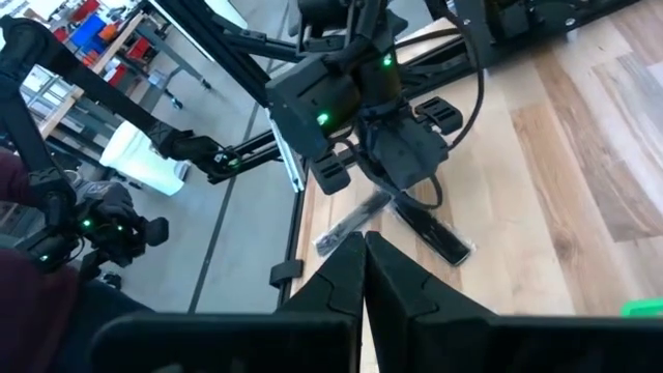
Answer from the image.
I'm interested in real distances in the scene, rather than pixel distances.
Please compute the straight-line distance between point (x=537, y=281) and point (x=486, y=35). Looks like 13 inches.
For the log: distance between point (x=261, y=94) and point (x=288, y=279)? approx 12 inches
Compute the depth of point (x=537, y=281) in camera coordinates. About 12 inches from the camera.
